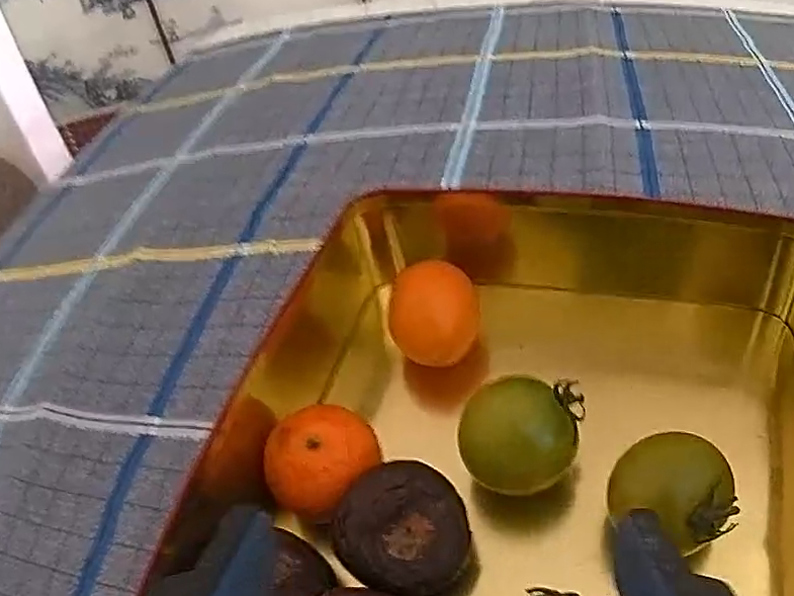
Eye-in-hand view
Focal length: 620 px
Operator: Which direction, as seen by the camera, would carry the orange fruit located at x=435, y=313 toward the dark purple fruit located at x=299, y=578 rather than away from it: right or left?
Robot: left
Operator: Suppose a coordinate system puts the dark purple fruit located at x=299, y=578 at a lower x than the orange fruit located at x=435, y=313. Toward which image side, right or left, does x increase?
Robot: right
